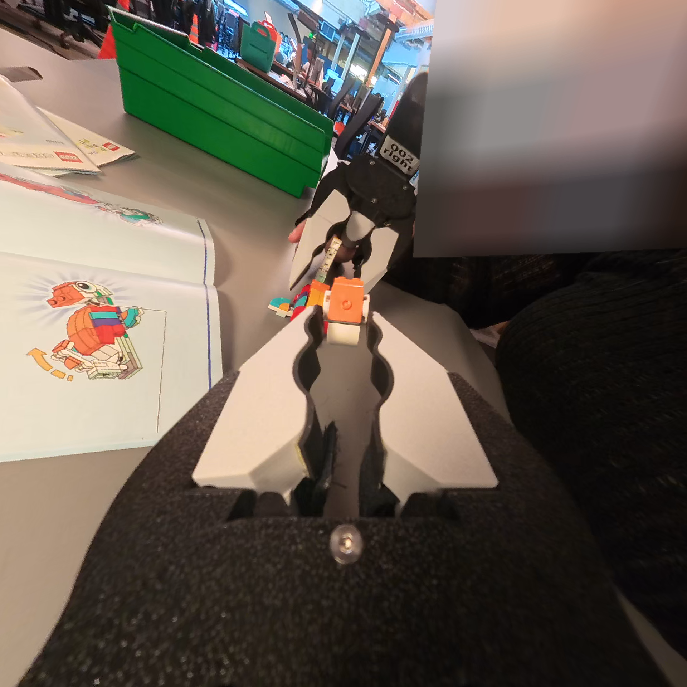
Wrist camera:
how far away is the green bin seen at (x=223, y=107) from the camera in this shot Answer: The green bin seen at (x=223, y=107) sits about 39.1 cm away.
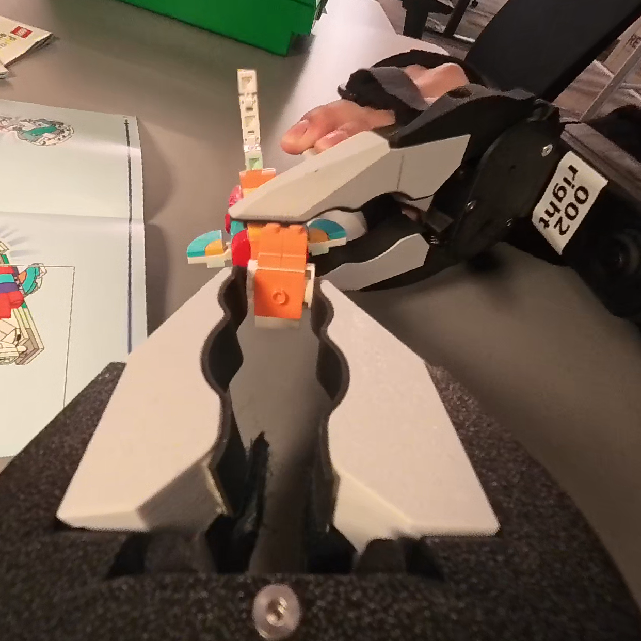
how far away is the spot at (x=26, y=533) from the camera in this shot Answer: The spot at (x=26, y=533) sits about 5.6 cm away.
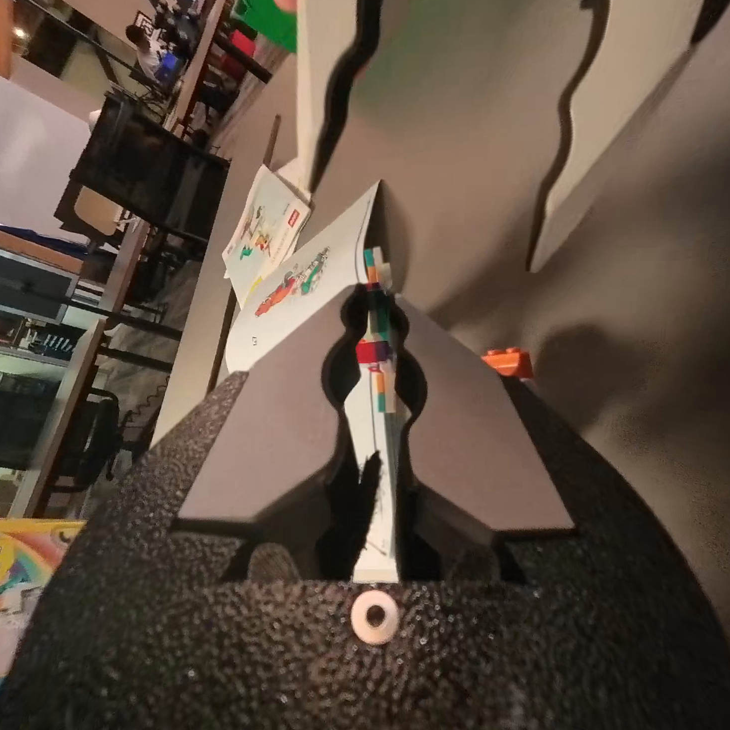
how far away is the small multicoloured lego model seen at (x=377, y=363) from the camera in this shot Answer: The small multicoloured lego model seen at (x=377, y=363) sits about 14.5 cm away.
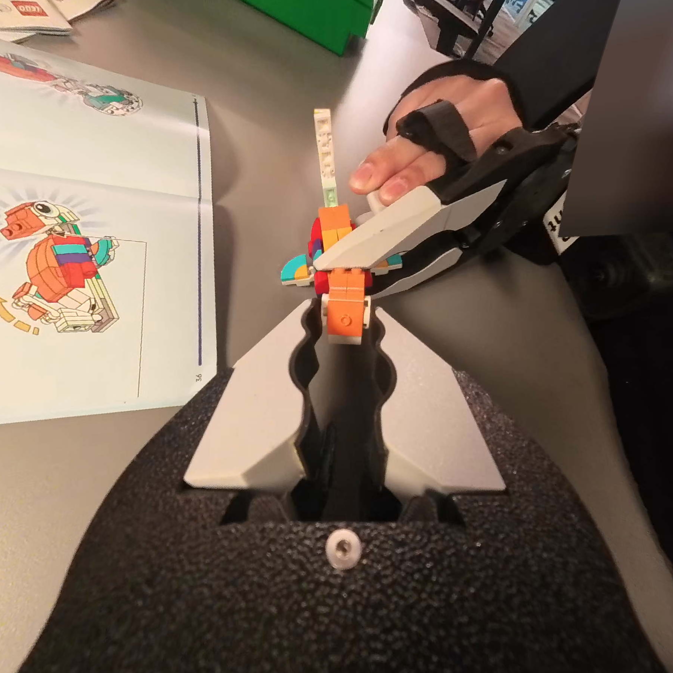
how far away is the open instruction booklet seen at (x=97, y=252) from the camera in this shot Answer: The open instruction booklet seen at (x=97, y=252) sits about 14.3 cm away.
